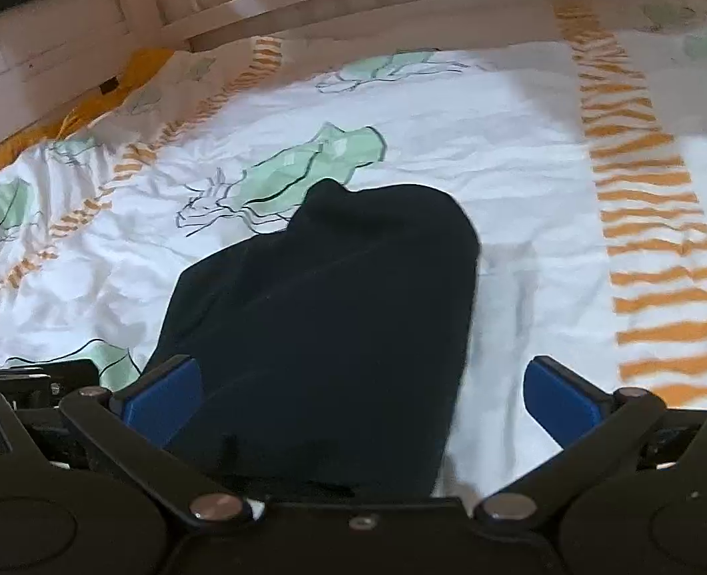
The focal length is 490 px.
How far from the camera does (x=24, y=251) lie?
2.176ft

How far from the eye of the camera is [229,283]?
332mm

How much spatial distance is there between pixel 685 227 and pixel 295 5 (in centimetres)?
123.9

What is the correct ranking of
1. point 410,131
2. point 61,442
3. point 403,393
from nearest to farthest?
point 61,442 → point 403,393 → point 410,131

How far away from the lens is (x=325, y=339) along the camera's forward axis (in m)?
0.259

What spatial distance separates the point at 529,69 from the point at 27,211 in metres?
0.879

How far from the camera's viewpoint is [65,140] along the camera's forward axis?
0.904 meters

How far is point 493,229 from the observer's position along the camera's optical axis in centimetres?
39.4

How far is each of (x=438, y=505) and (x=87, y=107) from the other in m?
1.330

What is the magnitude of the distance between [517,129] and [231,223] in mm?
345

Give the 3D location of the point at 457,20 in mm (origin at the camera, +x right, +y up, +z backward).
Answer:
(238, 607, -1002)

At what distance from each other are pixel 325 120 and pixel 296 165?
14.1cm

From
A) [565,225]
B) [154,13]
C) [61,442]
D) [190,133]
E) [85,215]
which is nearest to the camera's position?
[61,442]

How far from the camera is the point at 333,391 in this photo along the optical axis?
23.0 cm

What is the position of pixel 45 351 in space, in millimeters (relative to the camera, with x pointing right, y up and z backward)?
(-268, -62, -372)

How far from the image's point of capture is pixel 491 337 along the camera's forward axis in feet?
0.971

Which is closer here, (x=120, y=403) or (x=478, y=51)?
(x=120, y=403)

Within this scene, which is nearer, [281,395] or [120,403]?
[120,403]

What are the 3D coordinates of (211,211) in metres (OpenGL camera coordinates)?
(-0.171, 0.089, -0.578)

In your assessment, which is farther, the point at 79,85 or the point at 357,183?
the point at 79,85

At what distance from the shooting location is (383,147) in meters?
0.609

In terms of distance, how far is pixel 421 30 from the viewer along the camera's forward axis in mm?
1021

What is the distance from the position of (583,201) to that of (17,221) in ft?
2.805
